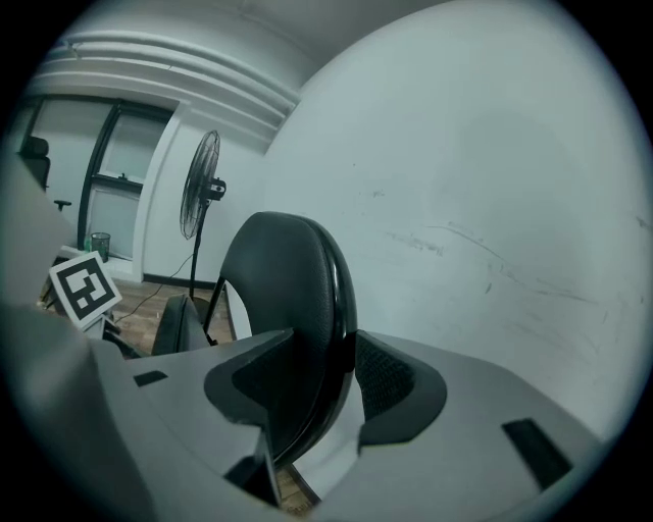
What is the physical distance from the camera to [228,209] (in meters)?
1.371

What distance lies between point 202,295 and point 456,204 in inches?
77.14

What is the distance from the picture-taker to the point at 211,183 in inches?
34.45

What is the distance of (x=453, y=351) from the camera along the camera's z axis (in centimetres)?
15.7

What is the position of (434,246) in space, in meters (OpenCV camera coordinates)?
(0.164, -0.020, 0.206)

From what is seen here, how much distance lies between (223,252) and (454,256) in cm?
181.6

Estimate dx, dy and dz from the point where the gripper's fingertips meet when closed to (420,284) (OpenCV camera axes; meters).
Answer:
(0.151, -0.014, 0.106)

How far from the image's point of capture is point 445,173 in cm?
20.0

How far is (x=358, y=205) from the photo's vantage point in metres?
0.333

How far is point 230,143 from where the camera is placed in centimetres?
118.1

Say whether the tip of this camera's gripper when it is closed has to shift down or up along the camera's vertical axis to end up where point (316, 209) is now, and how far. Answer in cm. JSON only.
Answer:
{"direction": "up", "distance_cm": 20.4}

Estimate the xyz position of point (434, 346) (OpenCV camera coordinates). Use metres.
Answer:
(0.155, 0.125, 0.178)

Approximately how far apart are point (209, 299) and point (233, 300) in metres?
0.448

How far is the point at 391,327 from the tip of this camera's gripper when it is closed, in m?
0.181

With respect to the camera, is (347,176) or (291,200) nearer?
(347,176)

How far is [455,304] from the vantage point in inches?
6.72

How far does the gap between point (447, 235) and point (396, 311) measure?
14.3cm

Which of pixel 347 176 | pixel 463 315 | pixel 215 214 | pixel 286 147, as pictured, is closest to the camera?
pixel 463 315

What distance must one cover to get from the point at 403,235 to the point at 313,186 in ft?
1.210

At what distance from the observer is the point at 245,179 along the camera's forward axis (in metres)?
1.385

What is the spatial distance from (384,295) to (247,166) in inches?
69.38

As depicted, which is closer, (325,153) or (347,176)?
(347,176)

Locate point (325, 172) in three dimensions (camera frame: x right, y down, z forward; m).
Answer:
(-0.001, -0.277, 0.456)

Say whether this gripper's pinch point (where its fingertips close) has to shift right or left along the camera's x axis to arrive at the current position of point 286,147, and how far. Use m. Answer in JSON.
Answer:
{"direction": "left", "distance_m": 0.260}

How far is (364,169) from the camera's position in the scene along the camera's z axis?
1.104 feet

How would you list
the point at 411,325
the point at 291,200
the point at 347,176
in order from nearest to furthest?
the point at 411,325 < the point at 347,176 < the point at 291,200

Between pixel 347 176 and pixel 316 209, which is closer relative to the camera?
pixel 347 176
